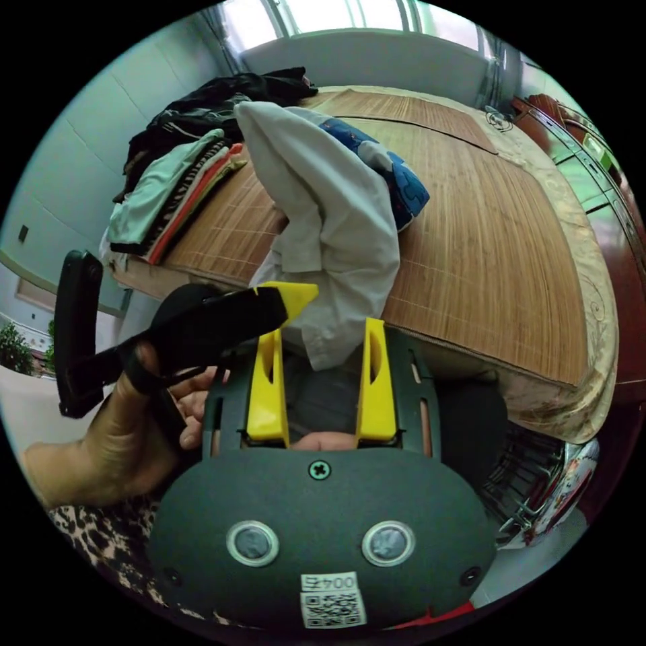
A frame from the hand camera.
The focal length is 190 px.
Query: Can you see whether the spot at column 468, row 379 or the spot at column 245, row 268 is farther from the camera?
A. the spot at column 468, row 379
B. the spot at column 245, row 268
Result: B. the spot at column 245, row 268
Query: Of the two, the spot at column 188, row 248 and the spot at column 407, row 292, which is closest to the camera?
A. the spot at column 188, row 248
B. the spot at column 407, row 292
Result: B. the spot at column 407, row 292
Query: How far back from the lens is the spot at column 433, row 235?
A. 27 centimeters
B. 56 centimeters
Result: A. 27 centimeters
